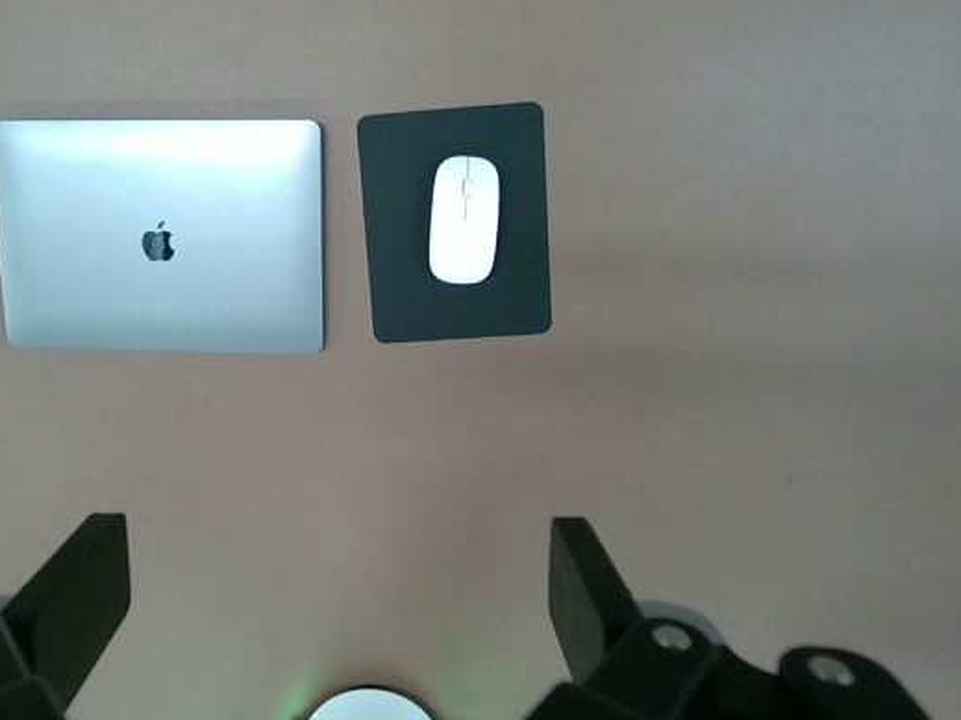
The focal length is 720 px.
Question: Tell me how wide the mouse is. [mm]
Answer: 57

